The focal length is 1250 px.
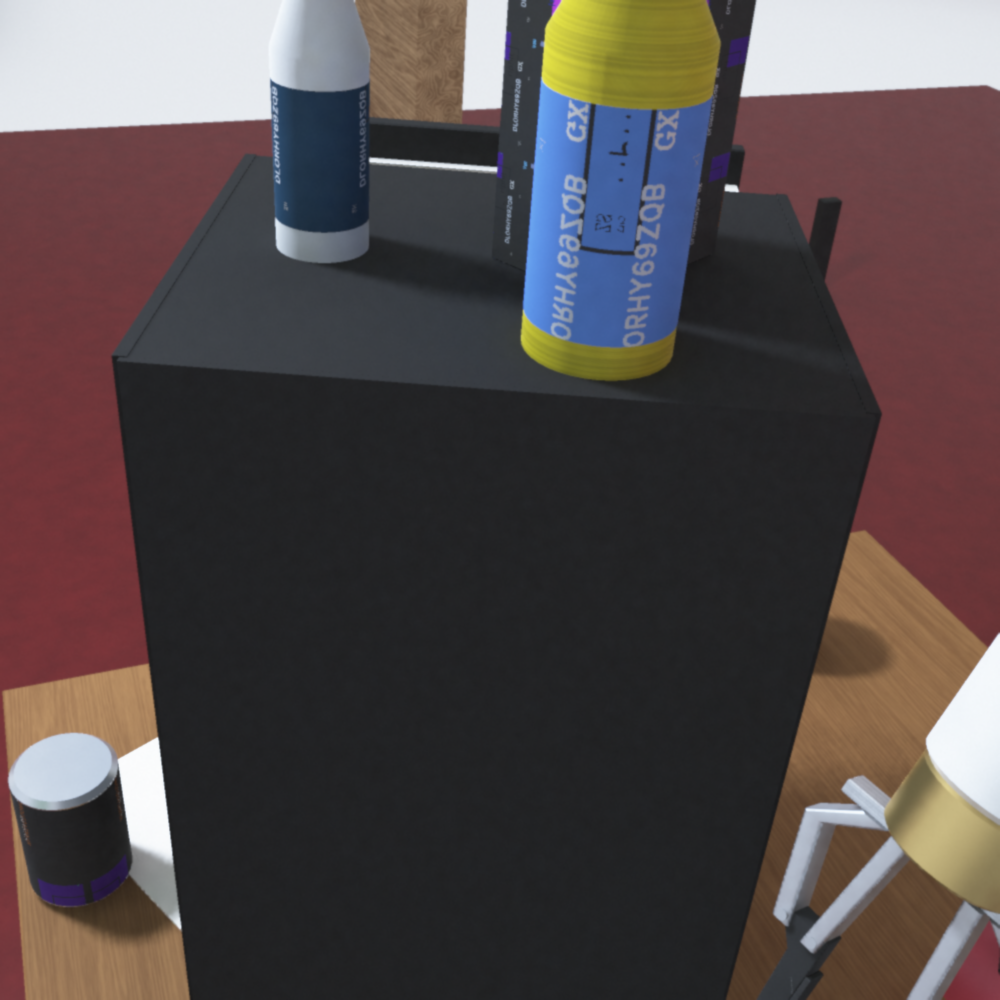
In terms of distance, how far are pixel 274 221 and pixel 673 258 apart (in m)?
0.233

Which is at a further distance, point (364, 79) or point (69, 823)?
point (69, 823)

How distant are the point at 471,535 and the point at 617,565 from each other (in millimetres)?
65

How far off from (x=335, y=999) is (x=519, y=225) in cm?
45.0

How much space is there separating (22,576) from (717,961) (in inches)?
84.42

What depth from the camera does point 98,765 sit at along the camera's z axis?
34.81 inches

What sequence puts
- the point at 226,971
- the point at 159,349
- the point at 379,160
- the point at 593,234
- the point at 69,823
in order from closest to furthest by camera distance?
the point at 593,234 < the point at 159,349 < the point at 226,971 < the point at 379,160 < the point at 69,823

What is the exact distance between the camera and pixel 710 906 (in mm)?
661

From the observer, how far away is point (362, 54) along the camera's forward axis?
54.8cm

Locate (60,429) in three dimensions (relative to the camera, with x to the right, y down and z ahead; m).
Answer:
(-1.060, -0.170, 3.011)

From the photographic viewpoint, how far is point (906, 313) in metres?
3.898

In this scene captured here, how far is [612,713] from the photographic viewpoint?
0.588 metres

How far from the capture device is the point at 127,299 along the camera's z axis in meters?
3.631

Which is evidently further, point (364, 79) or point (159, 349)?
point (364, 79)

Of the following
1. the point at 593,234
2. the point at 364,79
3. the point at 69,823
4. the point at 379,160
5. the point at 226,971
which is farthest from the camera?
the point at 69,823

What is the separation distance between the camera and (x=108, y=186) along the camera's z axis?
4.376 m

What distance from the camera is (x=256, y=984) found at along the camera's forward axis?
71.4cm

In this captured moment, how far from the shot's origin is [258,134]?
495.3 cm

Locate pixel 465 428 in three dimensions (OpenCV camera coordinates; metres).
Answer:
(-0.014, -0.029, 0.506)

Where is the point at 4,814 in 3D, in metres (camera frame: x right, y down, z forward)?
(-0.801, 0.508, 2.017)

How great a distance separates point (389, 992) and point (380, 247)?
0.418 m

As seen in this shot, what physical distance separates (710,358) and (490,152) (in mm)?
337

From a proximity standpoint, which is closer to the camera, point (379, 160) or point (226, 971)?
point (226, 971)
